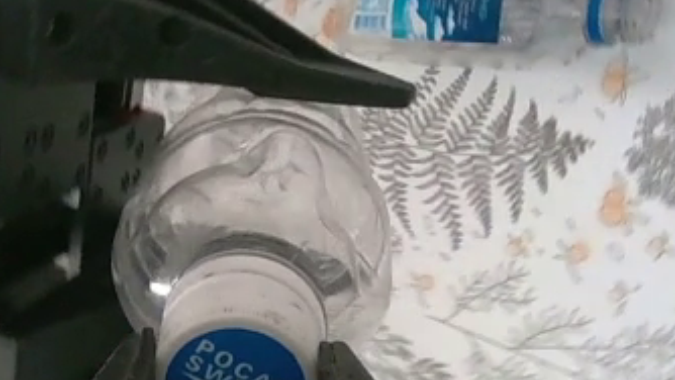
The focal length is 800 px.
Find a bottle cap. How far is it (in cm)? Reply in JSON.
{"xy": [241, 332], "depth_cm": 13.2}
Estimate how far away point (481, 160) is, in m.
0.418
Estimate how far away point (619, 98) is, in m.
0.364
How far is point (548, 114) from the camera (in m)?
0.390
